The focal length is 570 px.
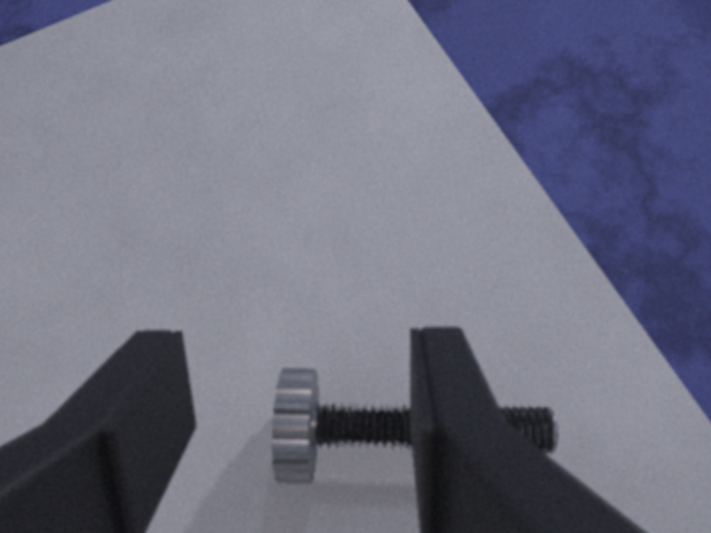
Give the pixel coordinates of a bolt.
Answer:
[360,426]

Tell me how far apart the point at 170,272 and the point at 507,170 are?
112 millimetres

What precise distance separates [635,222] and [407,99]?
84mm

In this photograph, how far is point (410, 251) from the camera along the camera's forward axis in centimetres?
17.8

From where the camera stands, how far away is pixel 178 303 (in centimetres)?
17.4

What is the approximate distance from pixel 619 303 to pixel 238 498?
0.402 feet

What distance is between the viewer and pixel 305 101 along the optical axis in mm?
197

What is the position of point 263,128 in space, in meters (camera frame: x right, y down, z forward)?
(-0.032, -0.047, 0.194)

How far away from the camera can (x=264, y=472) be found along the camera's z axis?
0.514 feet

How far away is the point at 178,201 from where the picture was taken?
0.609ft

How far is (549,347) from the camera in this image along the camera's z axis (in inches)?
6.56

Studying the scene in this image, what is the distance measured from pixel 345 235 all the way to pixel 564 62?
0.330 feet

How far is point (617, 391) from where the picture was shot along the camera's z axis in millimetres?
162

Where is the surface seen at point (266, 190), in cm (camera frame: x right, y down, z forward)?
(-2.9, -2.5, 18.6)

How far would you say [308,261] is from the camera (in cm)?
17.7
